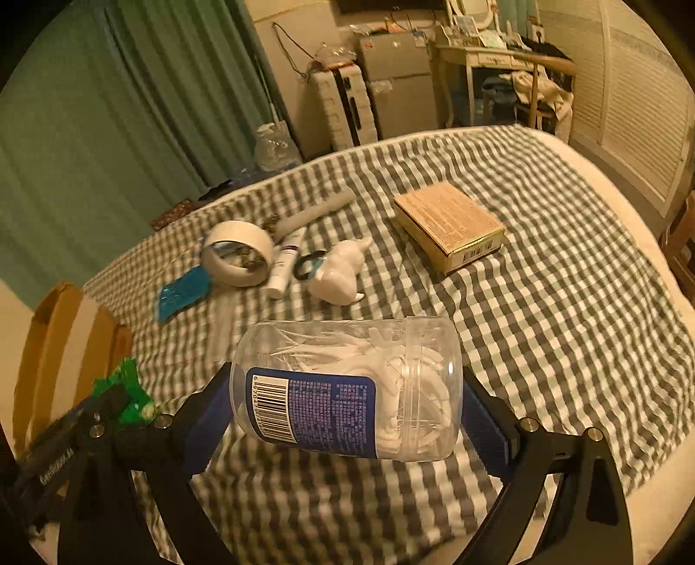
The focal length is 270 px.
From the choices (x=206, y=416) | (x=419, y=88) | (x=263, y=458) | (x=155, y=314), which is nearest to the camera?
(x=206, y=416)

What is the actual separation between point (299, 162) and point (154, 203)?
1.000 meters

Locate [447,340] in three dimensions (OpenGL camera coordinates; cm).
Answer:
(3.6, -1.8, -9.5)

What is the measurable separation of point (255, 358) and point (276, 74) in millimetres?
1931

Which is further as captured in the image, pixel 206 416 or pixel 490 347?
pixel 490 347

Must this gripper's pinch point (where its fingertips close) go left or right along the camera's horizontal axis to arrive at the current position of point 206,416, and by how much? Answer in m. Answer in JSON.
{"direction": "left", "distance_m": 0.052}

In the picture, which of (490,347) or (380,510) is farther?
(490,347)

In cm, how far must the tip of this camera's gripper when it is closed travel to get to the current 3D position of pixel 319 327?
3.4

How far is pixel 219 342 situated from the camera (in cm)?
26.4

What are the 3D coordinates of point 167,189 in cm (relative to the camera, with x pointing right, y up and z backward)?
(-131.0, 73.0, -147.6)

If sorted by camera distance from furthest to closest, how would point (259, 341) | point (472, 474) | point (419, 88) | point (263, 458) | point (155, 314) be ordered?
point (419, 88) → point (155, 314) → point (263, 458) → point (472, 474) → point (259, 341)

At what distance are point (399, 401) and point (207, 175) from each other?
2.186m

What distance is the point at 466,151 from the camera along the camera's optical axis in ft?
1.115

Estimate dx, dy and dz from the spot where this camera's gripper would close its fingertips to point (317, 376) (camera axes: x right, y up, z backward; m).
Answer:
(-0.013, 0.006, 0.037)

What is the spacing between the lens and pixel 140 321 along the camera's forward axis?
0.310 metres

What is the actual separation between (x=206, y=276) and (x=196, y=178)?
1.910m

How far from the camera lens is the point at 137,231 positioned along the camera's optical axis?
104.1cm

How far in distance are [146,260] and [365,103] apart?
1364 millimetres

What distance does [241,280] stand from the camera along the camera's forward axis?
28.6cm

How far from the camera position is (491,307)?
8.55 inches

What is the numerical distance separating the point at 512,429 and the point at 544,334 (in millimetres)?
170

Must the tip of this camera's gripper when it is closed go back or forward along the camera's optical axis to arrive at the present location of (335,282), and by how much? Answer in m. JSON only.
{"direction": "forward", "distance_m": 0.091}

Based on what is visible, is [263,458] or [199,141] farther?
[199,141]

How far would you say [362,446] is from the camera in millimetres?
86

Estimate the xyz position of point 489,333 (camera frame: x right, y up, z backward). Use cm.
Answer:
(11.8, -3.5, -20.5)

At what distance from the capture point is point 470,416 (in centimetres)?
8.6

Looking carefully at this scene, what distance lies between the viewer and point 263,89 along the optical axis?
1.369 metres
